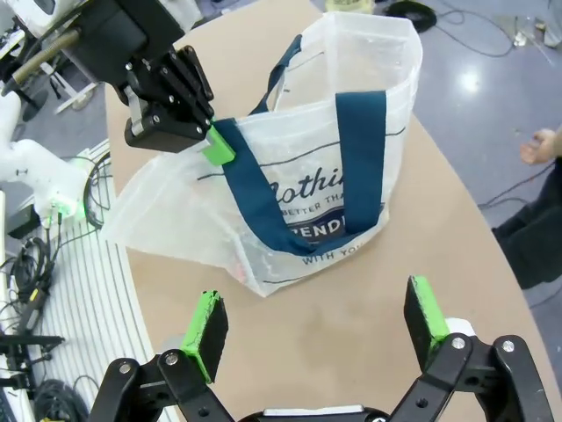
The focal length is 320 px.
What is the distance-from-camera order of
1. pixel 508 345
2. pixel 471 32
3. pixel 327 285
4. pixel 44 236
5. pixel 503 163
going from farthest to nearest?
pixel 471 32 > pixel 503 163 > pixel 44 236 > pixel 327 285 > pixel 508 345

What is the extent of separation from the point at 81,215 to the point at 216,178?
2.288 ft

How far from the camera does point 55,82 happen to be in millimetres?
1592

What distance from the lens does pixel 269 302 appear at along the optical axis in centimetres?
48.6

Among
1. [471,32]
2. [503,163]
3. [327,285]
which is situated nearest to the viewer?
[327,285]

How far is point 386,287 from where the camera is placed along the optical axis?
0.462m

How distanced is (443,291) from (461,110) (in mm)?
1568

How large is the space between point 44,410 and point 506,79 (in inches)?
109.24

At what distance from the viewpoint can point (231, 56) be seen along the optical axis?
0.673 metres

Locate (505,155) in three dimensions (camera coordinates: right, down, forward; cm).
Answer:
(124.5, -34.6, 144.6)

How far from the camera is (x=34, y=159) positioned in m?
0.618

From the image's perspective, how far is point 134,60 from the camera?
0.175 meters

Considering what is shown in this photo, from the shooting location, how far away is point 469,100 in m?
1.588

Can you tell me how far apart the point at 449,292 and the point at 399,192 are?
18.3 centimetres

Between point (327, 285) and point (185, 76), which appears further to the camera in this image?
point (327, 285)

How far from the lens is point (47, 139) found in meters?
1.694

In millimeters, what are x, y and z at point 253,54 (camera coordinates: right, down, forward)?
(-66, -371, 663)

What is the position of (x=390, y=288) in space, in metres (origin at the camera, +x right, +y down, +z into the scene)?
(0.166, 0.109, 0.460)

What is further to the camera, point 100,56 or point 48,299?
point 48,299

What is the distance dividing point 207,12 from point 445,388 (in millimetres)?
2625

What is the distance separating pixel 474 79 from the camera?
162.3 centimetres

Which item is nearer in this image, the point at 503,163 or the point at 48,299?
the point at 48,299

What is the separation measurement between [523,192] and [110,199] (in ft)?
6.123
